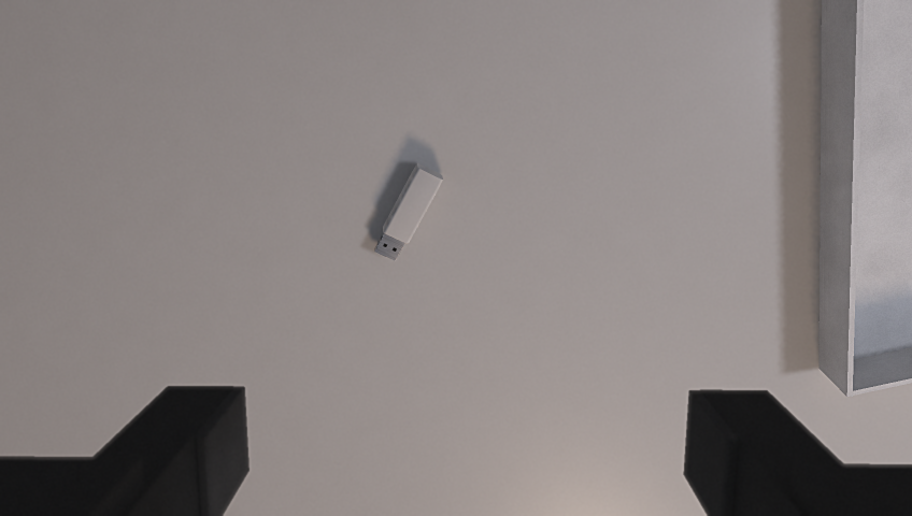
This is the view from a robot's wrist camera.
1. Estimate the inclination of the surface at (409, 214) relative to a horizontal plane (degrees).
0
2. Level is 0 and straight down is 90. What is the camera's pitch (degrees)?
66
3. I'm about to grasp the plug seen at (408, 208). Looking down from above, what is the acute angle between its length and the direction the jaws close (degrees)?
62
